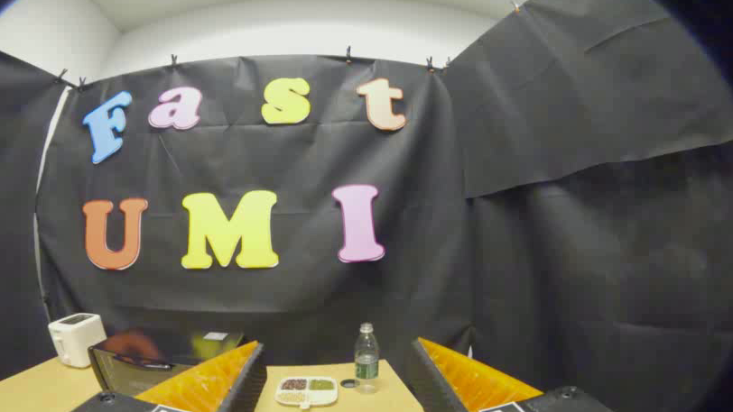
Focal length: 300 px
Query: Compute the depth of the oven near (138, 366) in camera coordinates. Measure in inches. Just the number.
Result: 13
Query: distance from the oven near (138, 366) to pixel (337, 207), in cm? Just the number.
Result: 84
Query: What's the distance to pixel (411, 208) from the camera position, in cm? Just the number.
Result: 110
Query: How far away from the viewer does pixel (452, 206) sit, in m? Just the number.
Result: 1.11
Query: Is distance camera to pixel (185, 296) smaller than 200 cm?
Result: yes
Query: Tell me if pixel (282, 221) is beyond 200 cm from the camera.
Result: no
